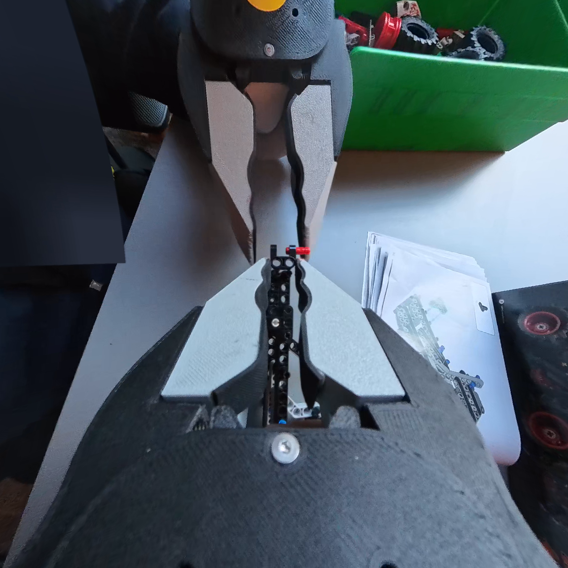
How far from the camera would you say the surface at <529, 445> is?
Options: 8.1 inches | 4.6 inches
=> 8.1 inches
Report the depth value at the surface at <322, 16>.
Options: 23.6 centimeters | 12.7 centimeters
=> 12.7 centimeters
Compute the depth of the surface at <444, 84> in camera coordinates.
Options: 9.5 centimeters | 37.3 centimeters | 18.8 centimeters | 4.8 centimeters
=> 18.8 centimeters
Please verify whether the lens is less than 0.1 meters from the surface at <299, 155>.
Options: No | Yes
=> No
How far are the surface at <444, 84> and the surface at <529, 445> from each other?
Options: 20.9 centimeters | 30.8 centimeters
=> 30.8 centimeters
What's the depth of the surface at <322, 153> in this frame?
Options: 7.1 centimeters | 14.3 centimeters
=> 14.3 centimeters
